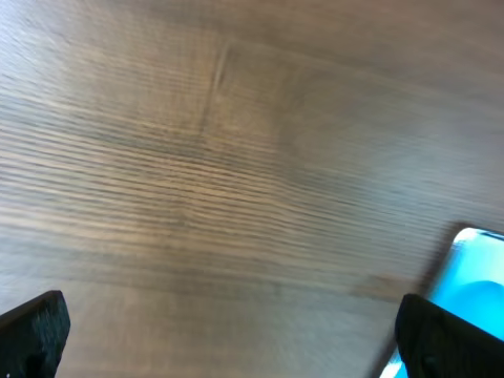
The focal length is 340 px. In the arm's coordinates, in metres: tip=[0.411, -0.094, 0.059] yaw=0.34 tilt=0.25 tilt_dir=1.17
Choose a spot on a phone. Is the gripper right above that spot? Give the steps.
Phone: pixel (500, 272)
Where the gripper would land: (210, 221)
Offset right in the image ≈ 0.161 m
Offset up in the image ≈ -0.036 m
Image right, in the arm's axes = (cos(yaw), sin(yaw)) = (cos(0.34), sin(0.34)) = (0.943, 0.333)
Image up, in the arm's axes = (-sin(yaw), cos(yaw)) = (-0.333, 0.943)
Move = offset right × image right + offset up × image up = 0.161 × (0.943, 0.333) + (-0.036) × (-0.333, 0.943) = (0.164, 0.020) m
Goal = tip + move = (0.411, -0.094) + (0.164, 0.020) = (0.575, -0.074) m
Length of the move = √(0.164² + 0.020²) = 0.165 m
Lined up (within 0.02 m)? 0.165 ≥ 0.02, so no
